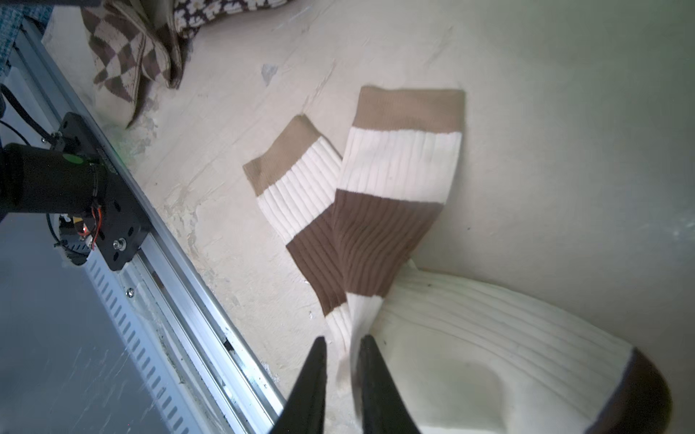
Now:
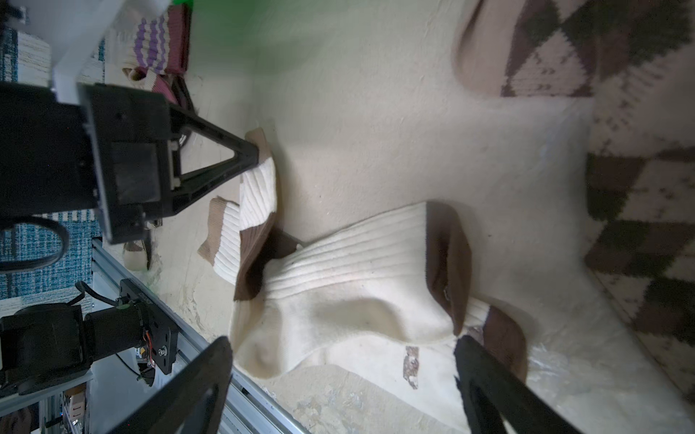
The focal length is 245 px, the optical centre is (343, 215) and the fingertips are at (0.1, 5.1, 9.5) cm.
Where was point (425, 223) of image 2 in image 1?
[623, 368]
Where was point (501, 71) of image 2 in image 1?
out of view
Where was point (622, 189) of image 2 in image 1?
out of view
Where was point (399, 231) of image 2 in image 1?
[575, 345]
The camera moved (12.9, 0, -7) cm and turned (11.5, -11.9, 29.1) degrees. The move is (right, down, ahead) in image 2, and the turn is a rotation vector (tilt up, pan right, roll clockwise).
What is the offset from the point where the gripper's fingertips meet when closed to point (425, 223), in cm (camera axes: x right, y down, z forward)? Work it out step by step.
In image 1: (623, 368)
Lens distortion: small
Corrected for the turn = (623, 368) rotated by (-11.5, 11.9, -29.1) degrees = (919, 254)
Parallax in x = 919 - 425 = 494 px
Pixels from centre = 919 - 343 = 576 px
Depth = (focal length * move right - pixels from centre * move ahead) / parallax = (245 * 12.9 - 576 * (-7)) / 494 = (3160.5 - (-4032)) / 494 = 7192.5 / 494 = 14.6 cm
Right of the camera = (x - centre x) * depth / focal length = (425 - 343) * 14.6 / 245 = 4.9 cm
Down from the camera = (y - centre y) * depth / focal length = (223 - 215) * 14.6 / 245 = 0.5 cm
Offset = (right, down, depth) - fingertips = (4.9, 0.5, 14.6) - (0.1, 5.1, 9.5) = (4.8, -4.6, 5.1) cm
Would the fingertips close on that exact spot? no
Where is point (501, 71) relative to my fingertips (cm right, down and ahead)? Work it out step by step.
In image 1: out of view, so can't triangulate
Depth: about 12.1 cm
Right of the camera: about 7.8 cm
Down from the camera: about -6.6 cm
Offset = (right, down, depth) - fingertips = (7.8, -6.6, 12.1) - (0.1, 5.1, 9.5) = (7.7, -11.7, 2.6) cm
Would the fingertips close on that exact spot? no
